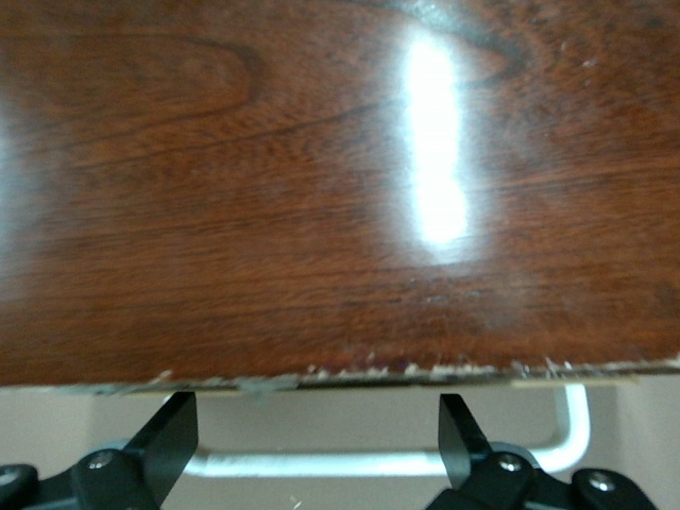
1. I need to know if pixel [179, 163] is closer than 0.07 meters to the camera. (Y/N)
N
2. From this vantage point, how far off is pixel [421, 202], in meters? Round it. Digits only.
0.13
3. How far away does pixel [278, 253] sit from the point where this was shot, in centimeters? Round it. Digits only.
13
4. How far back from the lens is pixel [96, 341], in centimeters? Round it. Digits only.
12
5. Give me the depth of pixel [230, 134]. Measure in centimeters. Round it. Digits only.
14
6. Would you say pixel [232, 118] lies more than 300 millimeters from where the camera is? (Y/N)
N
